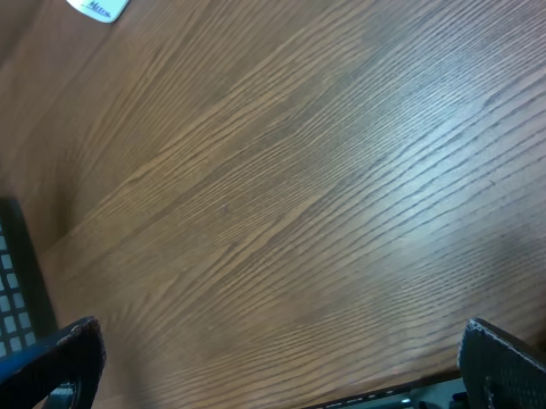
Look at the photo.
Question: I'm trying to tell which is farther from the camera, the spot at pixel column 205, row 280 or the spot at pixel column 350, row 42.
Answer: the spot at pixel column 205, row 280

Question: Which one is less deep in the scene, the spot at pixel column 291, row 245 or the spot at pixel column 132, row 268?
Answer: the spot at pixel column 291, row 245

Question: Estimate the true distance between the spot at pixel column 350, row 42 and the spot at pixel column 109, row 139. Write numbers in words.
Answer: thirty-nine centimetres

